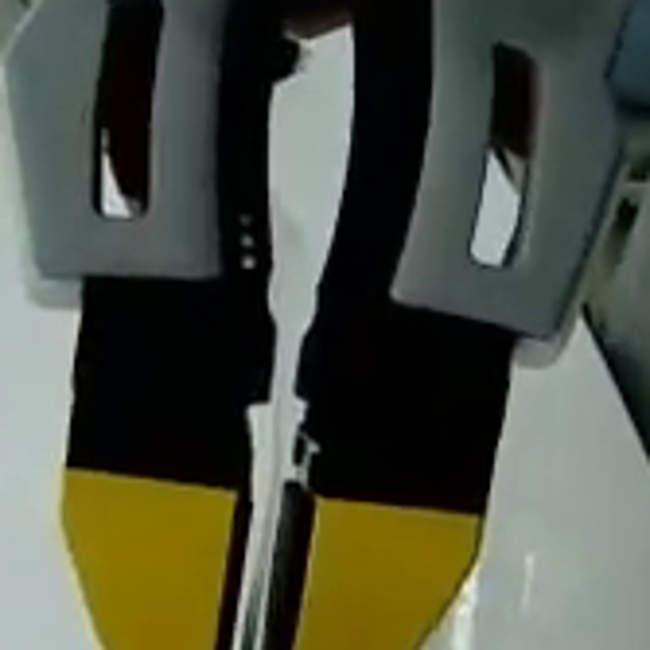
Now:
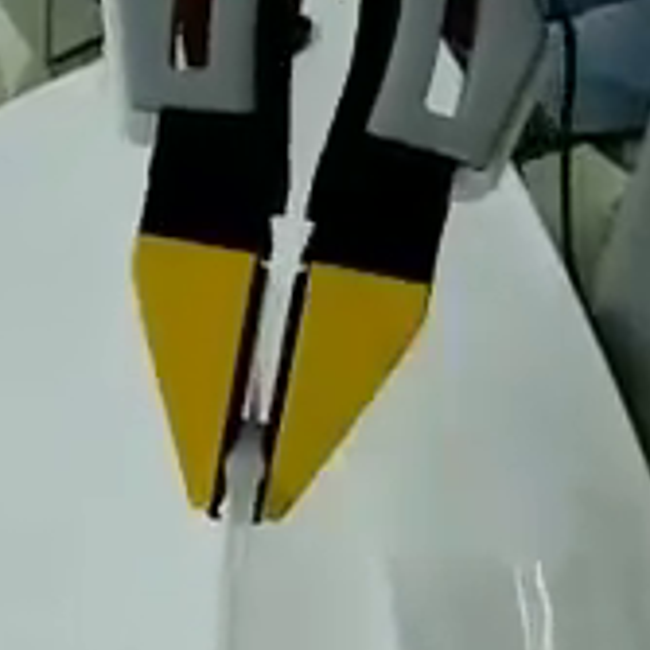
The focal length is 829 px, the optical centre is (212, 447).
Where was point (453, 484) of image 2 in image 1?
hidden
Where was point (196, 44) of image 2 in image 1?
moved
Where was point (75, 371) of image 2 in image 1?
hidden
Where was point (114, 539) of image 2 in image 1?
hidden
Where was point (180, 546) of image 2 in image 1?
hidden
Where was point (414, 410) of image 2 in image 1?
hidden
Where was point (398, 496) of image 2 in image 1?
hidden
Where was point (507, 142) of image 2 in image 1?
moved
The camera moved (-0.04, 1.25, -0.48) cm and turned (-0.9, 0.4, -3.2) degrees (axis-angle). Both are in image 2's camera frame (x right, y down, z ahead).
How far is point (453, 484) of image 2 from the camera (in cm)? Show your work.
Match in image 1: hidden, so can't triangulate
Depth by eye ≈ 33.6 cm
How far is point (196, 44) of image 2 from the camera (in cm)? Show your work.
Match in image 1: it moved, so can't triangulate
Depth by eye ≈ 13.6 cm
